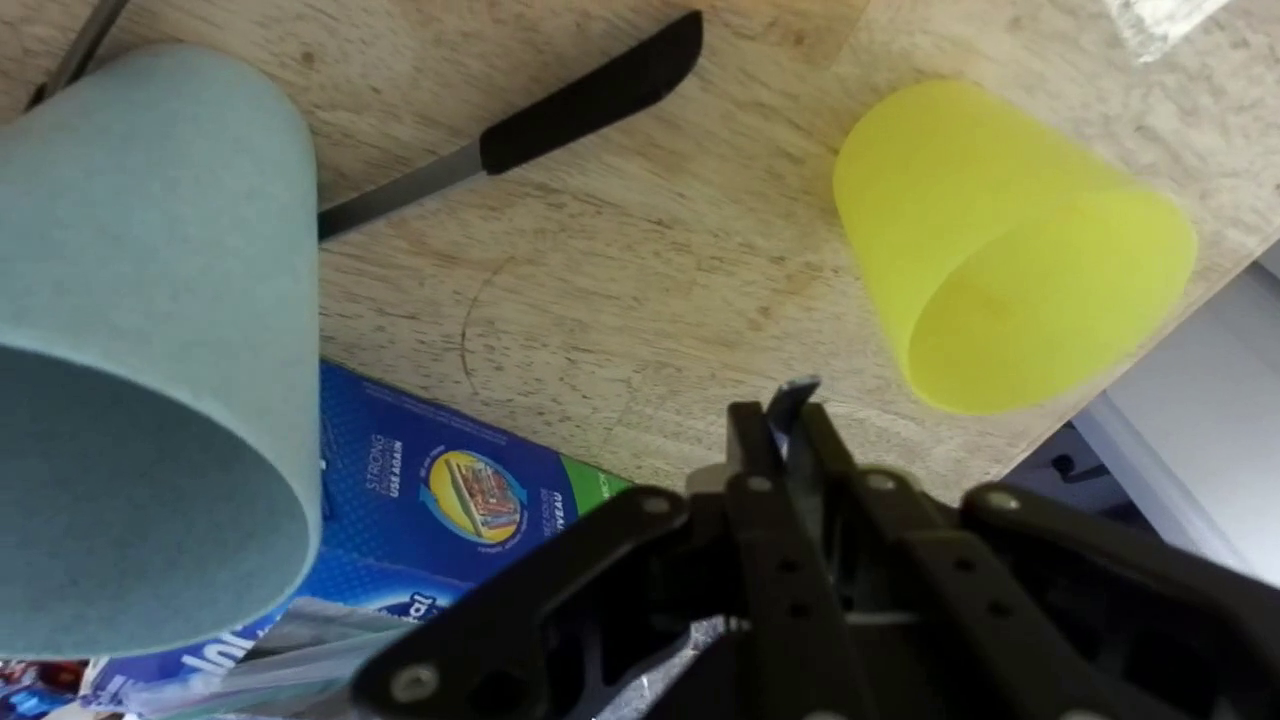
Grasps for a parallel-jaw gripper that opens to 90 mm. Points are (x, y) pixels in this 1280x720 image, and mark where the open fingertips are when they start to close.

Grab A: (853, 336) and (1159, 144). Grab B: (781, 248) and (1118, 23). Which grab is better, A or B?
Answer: A

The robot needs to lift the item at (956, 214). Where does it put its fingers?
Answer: [[860, 348], [1149, 131]]

